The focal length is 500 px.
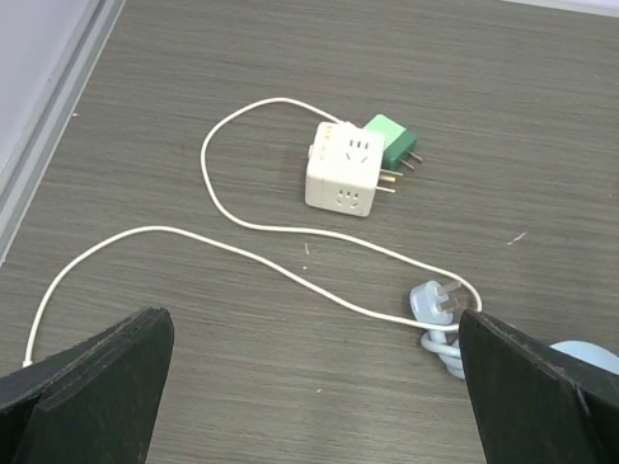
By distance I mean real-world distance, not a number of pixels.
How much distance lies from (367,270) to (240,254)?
0.107m

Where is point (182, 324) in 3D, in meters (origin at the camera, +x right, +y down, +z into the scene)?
(-0.099, 0.072, 0.388)

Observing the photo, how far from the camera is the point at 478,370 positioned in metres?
0.128

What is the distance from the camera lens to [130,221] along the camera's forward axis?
1.414 feet

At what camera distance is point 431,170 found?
0.468 m

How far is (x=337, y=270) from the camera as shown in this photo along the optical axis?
0.414 meters

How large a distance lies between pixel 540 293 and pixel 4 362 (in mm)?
425

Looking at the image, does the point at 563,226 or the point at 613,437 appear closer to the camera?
the point at 613,437

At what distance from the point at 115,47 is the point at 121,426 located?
507 millimetres

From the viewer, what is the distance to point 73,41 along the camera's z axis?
0.569m

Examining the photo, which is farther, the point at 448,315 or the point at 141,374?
the point at 448,315

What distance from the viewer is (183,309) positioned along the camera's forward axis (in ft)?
1.293

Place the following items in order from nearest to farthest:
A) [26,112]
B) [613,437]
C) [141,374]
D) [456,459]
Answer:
1. [613,437]
2. [141,374]
3. [456,459]
4. [26,112]

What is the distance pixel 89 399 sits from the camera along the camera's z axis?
9.6 cm

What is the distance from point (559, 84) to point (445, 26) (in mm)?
142

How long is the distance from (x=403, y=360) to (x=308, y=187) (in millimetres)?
158

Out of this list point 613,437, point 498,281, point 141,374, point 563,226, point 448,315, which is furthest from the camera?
point 563,226

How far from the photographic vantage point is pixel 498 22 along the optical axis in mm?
575

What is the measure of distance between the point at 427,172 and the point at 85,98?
0.337m

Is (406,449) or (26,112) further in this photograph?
(26,112)

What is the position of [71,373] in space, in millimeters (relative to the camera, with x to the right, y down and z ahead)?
(-45, 27, 93)

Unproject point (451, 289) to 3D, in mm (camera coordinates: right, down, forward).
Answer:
(117, 47, 405)

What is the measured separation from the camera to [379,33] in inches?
21.97
